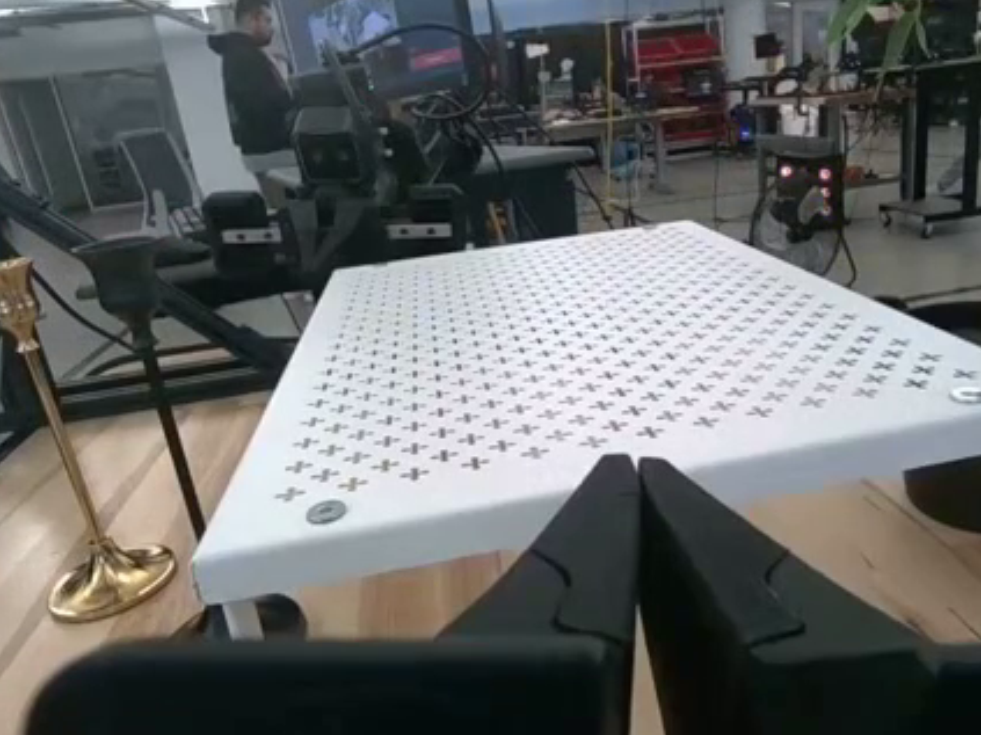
lateral correction for the gold holder seen at <117, 578> = left
the gold holder seen at <117, 578> vertical alignment error from the gripper axis, hand camera = down 21.1 centimetres
fingers to the gold holder seen at <117, 578> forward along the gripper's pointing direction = 25.9 centimetres
